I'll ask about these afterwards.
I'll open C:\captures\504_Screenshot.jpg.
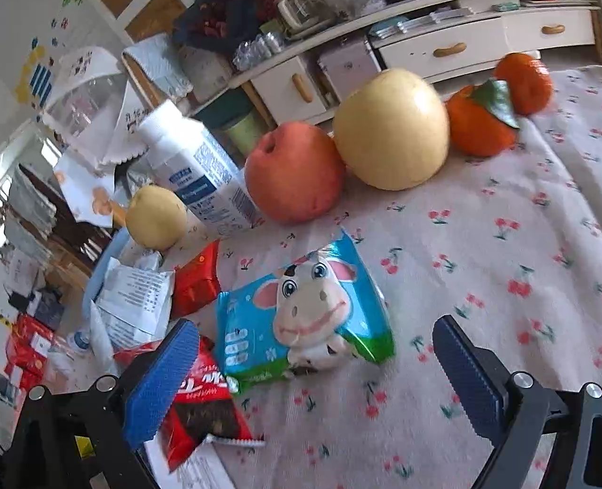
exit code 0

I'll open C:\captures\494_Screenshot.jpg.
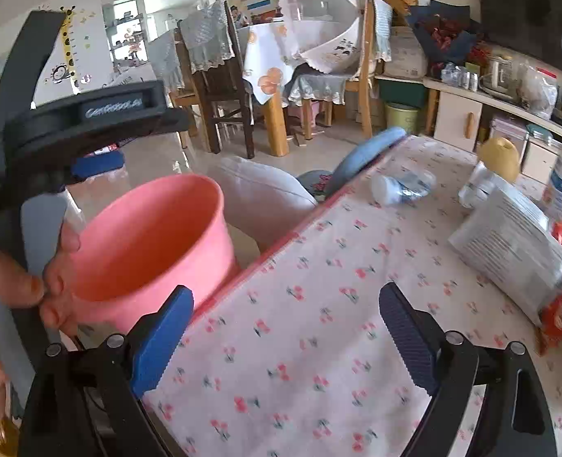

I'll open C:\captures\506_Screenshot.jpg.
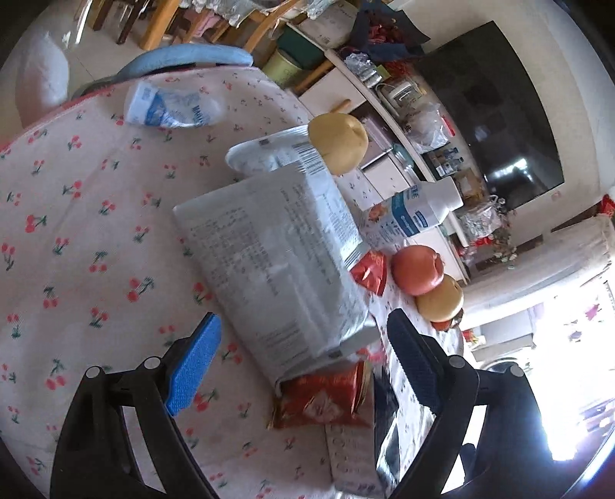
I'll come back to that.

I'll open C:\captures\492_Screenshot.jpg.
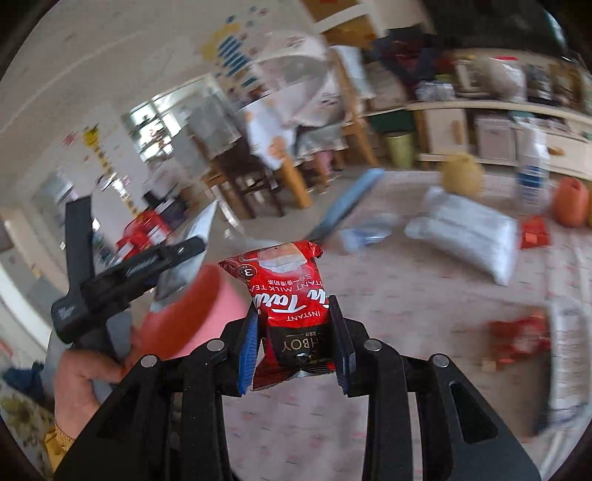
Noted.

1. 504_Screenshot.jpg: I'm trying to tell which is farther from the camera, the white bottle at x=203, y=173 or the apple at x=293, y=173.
white bottle
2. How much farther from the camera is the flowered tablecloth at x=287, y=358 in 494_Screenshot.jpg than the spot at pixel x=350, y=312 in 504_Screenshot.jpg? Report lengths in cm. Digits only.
5
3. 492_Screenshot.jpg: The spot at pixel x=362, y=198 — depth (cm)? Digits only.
44
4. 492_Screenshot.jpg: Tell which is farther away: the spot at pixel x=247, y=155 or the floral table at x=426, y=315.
spot at pixel x=247, y=155
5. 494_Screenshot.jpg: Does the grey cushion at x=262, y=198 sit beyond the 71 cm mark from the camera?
no
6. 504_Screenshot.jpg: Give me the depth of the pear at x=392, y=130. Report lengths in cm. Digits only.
15
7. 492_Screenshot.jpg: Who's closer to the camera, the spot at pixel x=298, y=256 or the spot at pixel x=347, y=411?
spot at pixel x=298, y=256
